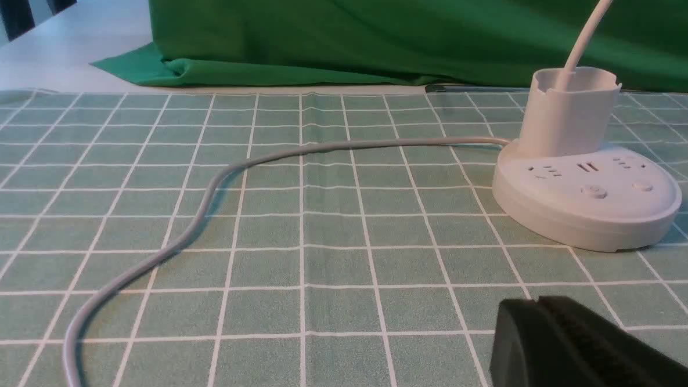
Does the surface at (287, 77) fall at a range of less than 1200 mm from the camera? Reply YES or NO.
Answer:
YES
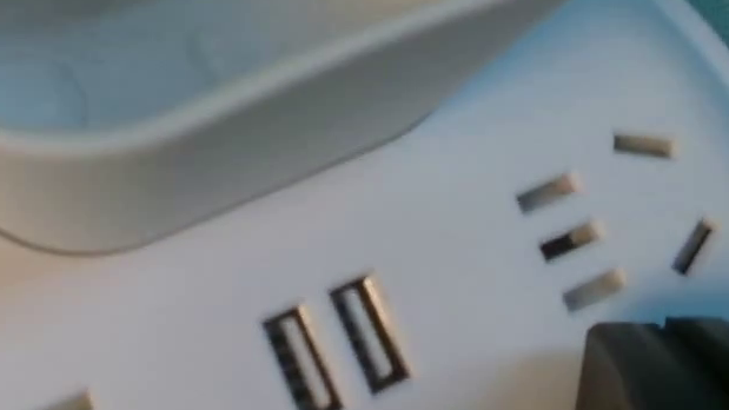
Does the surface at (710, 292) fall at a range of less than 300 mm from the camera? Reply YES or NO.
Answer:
YES
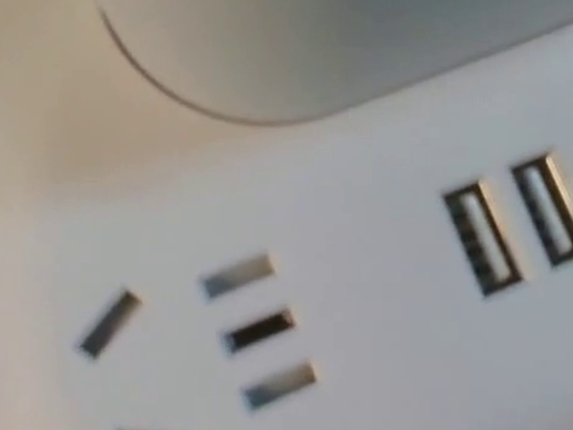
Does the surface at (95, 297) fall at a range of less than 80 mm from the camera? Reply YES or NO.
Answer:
NO
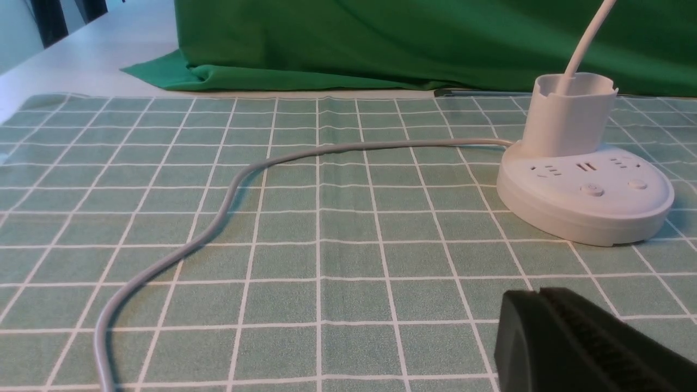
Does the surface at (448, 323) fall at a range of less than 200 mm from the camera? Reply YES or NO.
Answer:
NO
